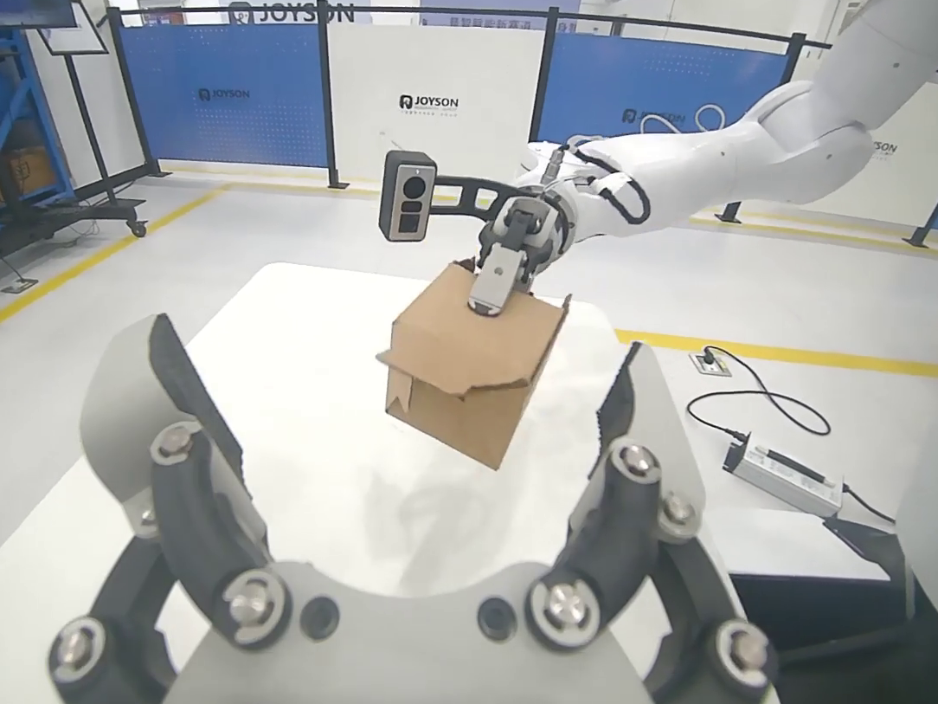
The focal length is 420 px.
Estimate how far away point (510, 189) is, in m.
0.345
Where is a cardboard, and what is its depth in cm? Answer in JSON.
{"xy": [464, 375], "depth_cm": 21.7}
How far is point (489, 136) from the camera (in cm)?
288.4
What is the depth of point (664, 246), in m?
2.510
